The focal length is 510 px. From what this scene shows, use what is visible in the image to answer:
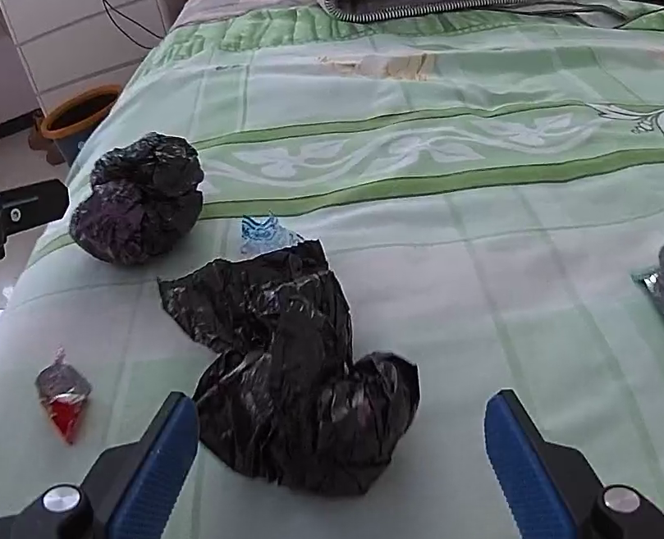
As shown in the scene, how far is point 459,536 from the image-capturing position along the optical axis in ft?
0.495

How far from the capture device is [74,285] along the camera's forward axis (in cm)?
26.7

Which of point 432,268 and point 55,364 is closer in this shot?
point 55,364

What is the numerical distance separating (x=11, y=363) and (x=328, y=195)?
0.684 feet

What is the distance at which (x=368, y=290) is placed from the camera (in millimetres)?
241

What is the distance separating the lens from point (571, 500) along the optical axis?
0.075 m

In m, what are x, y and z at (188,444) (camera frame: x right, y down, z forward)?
(-0.034, 0.042, 0.112)

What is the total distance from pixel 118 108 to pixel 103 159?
0.221 metres

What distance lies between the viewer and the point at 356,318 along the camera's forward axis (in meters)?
0.228

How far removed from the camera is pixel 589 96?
366 mm

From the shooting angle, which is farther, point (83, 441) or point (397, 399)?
point (83, 441)

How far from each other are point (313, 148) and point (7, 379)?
0.803ft

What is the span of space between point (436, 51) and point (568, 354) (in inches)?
14.12

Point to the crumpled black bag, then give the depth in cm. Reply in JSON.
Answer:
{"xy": [296, 375], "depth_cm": 15.7}

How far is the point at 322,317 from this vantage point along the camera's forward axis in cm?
16.7

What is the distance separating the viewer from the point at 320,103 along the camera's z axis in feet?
1.272

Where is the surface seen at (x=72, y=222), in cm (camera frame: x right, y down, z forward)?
(-14.8, -2.6, 26.1)

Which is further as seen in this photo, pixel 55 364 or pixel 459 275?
pixel 459 275
